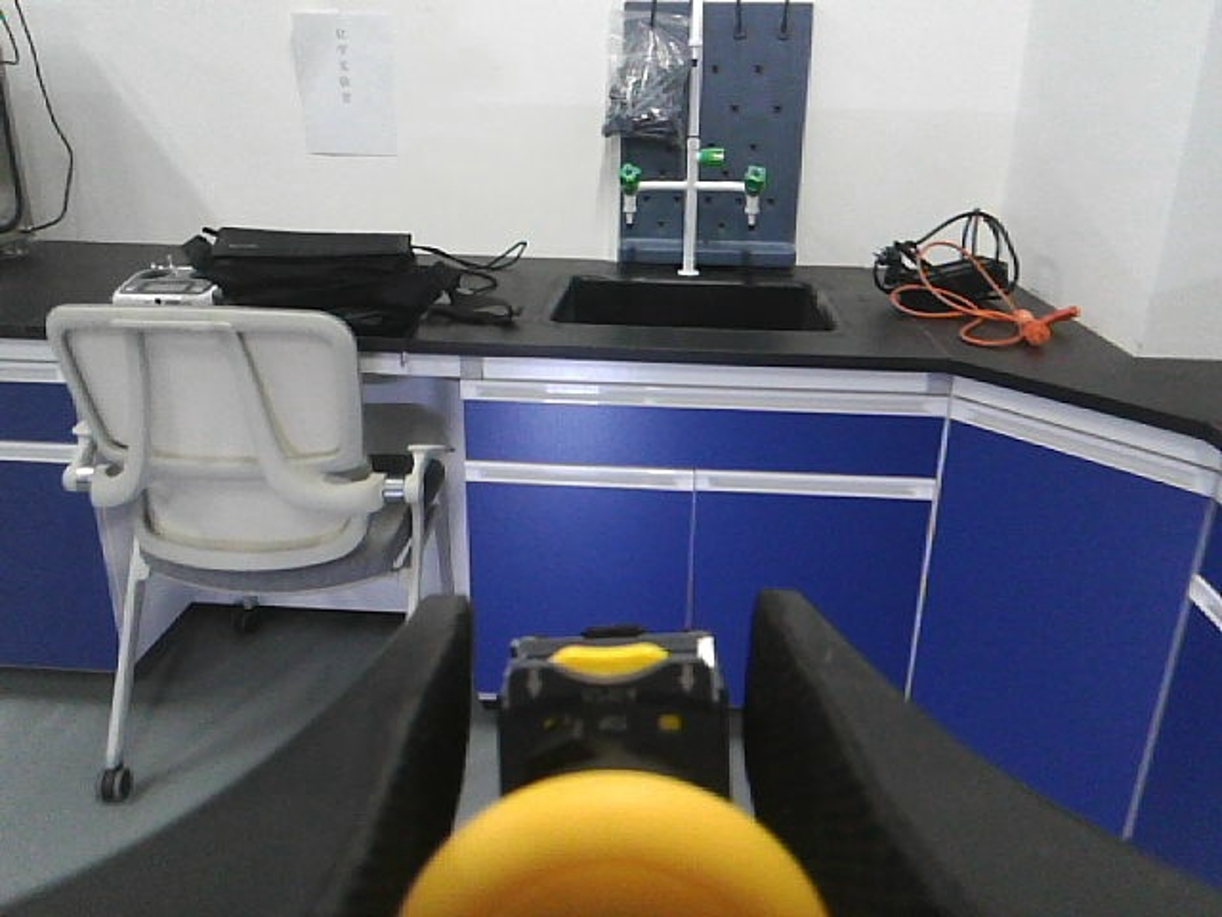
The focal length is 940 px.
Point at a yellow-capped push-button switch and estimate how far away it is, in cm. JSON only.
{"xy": [621, 660], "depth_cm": 10.5}
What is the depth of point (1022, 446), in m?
1.440
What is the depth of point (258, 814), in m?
0.071
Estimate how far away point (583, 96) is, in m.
2.090
